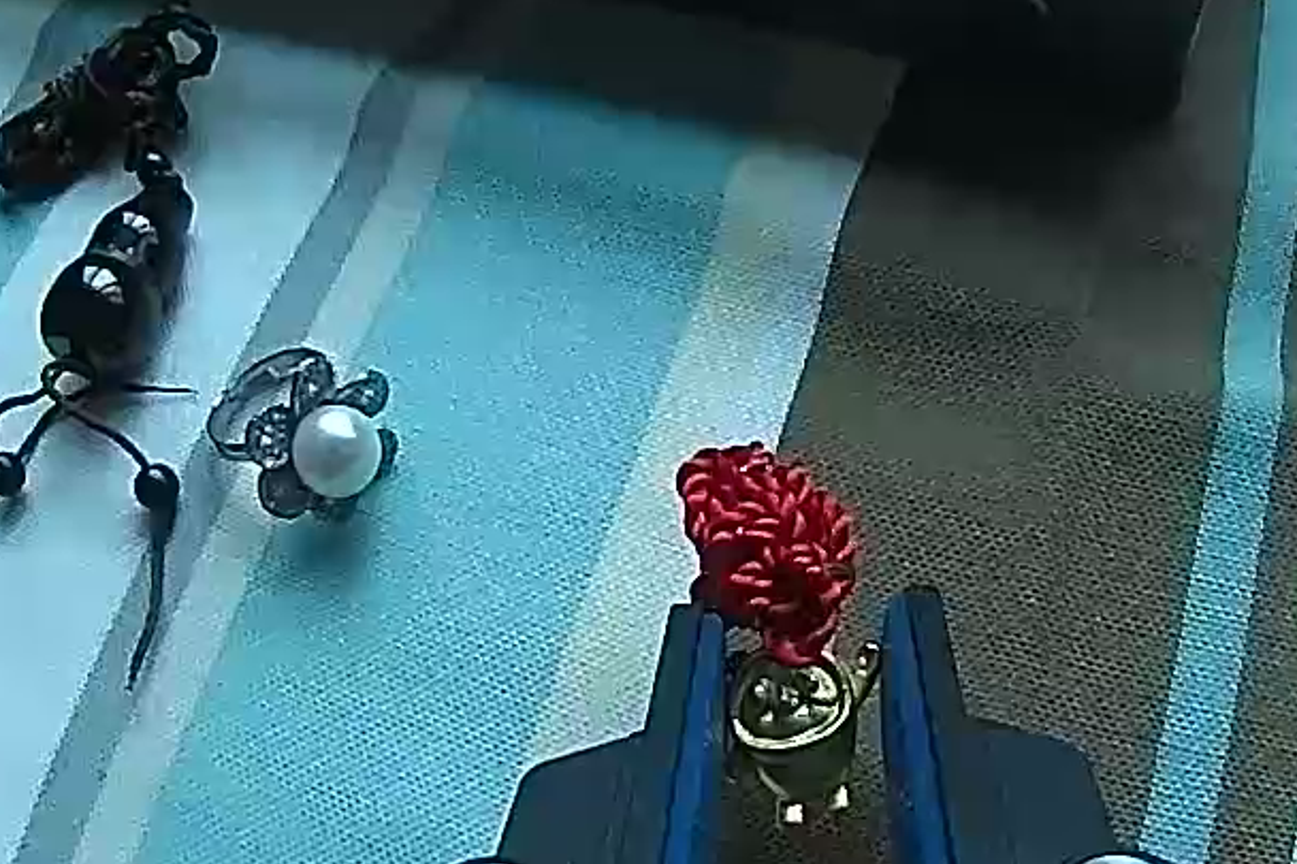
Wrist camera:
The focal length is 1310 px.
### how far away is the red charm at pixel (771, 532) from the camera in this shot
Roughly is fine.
0.12 meters

